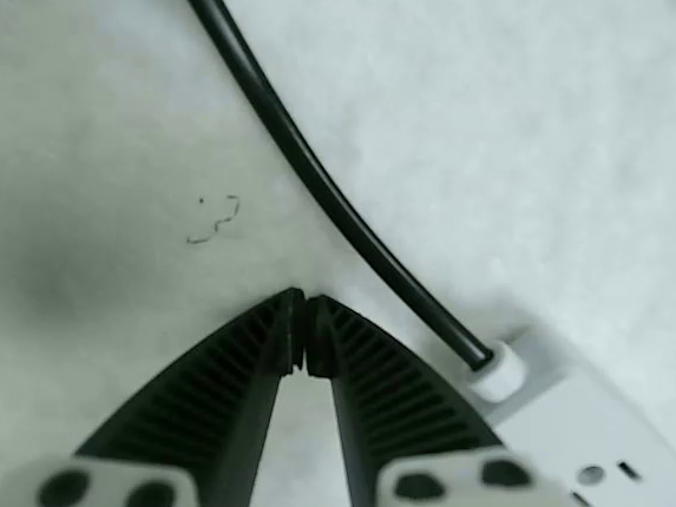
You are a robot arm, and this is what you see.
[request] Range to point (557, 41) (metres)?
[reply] 0.101
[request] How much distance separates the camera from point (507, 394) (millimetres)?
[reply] 127
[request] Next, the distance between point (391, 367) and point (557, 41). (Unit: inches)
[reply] 2.7
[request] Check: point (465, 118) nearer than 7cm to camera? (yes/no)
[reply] no
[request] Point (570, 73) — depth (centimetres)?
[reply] 10.3
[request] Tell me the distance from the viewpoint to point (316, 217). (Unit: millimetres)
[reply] 119
